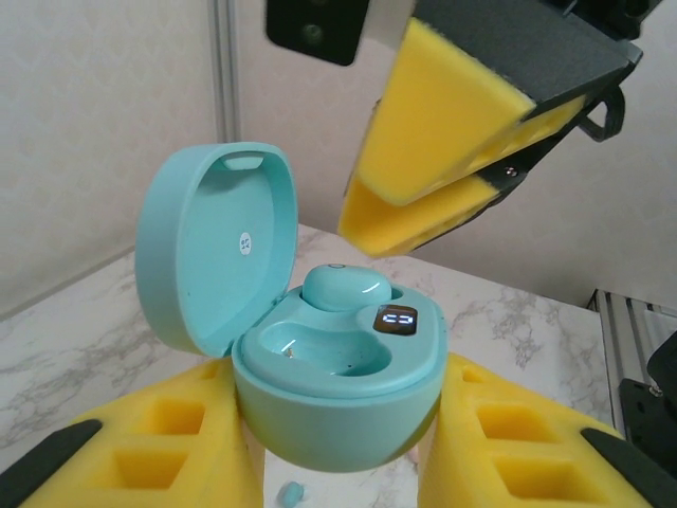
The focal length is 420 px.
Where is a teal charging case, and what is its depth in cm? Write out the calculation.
Position in the image: (340, 378)
Endpoints: (154, 181), (416, 441)
Size in pixels = √((416 − 154)² + (441 − 181)²) = 369 px
Actual size ≈ 6.1 cm
Distance = focal length × actual size ÷ size in pixels = 420 × 6.1 ÷ 369 = 6.9 cm
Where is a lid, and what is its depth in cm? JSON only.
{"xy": [217, 221], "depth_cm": 9.1}
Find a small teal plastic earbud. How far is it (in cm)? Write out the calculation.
Position in the image: (334, 288)
Endpoints: (303, 288), (390, 288)
Size in pixels = 390 − 303 = 87 px
Actual size ≈ 2.1 cm
Distance = focal length × actual size ÷ size in pixels = 420 × 2.1 ÷ 87 = 10.1 cm
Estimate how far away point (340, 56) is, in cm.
17.6
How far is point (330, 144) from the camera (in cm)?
78.8
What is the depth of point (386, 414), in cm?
6.3
